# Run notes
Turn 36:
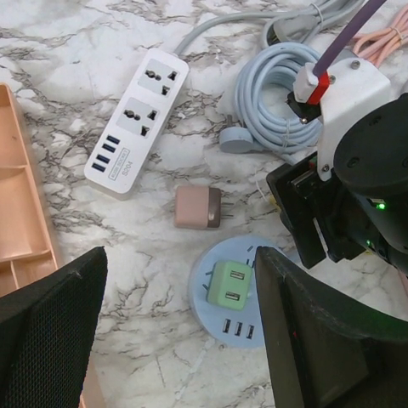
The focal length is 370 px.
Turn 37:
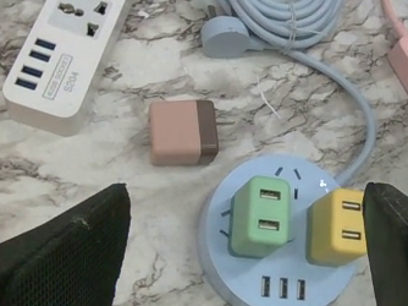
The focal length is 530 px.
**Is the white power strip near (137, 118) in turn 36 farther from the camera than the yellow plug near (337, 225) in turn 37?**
yes

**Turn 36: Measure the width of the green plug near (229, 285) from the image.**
3.4 centimeters

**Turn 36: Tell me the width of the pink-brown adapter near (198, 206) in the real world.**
4.5 centimeters

